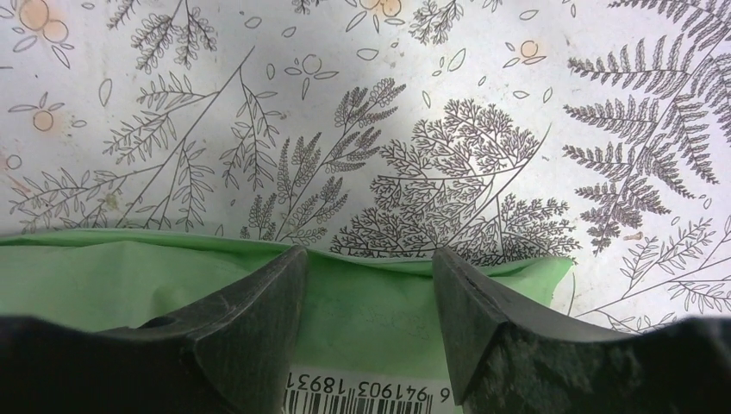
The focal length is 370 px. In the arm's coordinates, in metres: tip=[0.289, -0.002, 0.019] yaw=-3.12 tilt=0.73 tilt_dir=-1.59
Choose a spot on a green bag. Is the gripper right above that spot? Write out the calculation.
Green bag: pixel (95, 279)
Going straight down, the gripper lands at: (365, 244)
Gap right in the image ≈ -0.116 m
Gap up in the image ≈ -0.011 m
Image right, in the arm's axes = (cos(yaw), sin(yaw)) = (cos(-3.12), sin(-3.12)) = (-1.000, -0.022)
Image up, in the arm's axes = (-sin(yaw), cos(yaw)) = (0.022, -1.000)
Move = gap right × image right + gap up × image up = -0.116 × (-1.000, -0.022) + (-0.011) × (0.022, -1.000) = (0.116, 0.014) m
Target = tip + move = (0.289, -0.002) + (0.116, 0.014) = (0.405, 0.012) m
Distance to move = √(0.116² + 0.014²) = 0.117 m
Lined up (within 0.02 m)? 0.117 ≥ 0.02, so no
